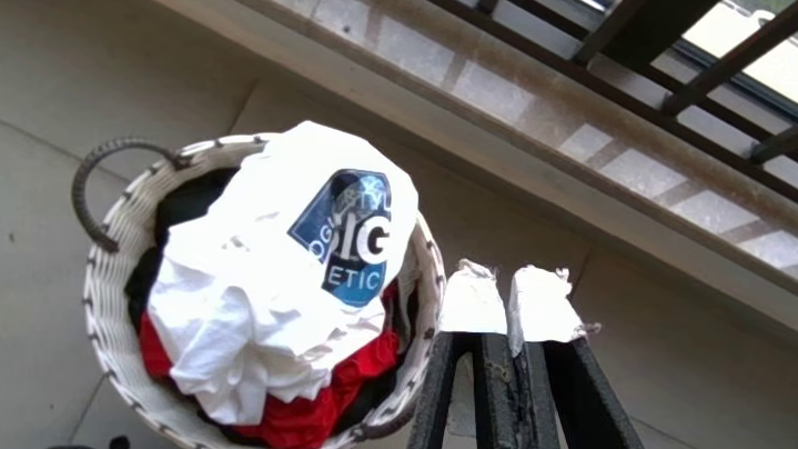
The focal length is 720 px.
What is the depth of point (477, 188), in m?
1.232
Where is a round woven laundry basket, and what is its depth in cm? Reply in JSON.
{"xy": [121, 237], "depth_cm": 80.6}
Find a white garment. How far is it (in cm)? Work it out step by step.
Location: (279, 267)
Edges: (174, 379), (395, 165)
Size in the image = √((395 - 174)² + (379 - 165)²) = 308 px
Real size ≈ 30.9 cm
Distance = focal length × real size / size in the image = 720 × 30.9 / 308 = 72.2 cm
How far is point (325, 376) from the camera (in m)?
0.763
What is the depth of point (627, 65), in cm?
89.6
